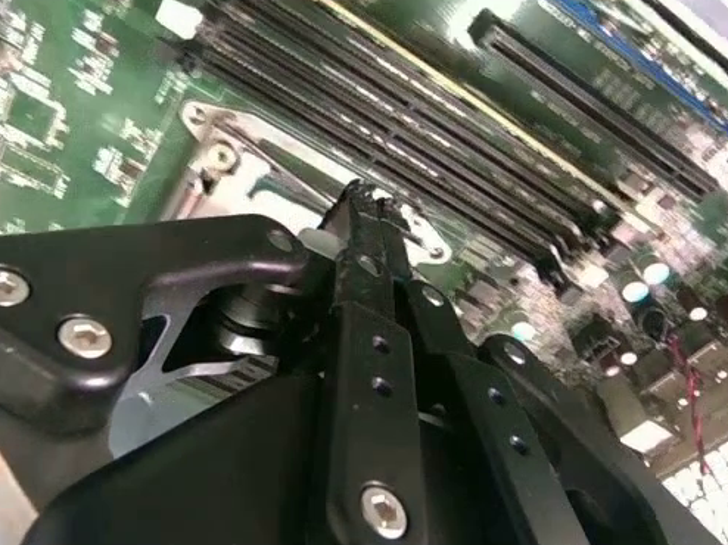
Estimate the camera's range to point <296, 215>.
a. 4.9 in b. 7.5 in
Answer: b
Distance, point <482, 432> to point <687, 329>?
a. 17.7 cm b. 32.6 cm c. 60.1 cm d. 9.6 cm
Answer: a
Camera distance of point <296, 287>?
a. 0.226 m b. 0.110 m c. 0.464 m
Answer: b
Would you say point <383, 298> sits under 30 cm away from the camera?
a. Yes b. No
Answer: a
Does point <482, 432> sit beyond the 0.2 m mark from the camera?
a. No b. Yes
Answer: a
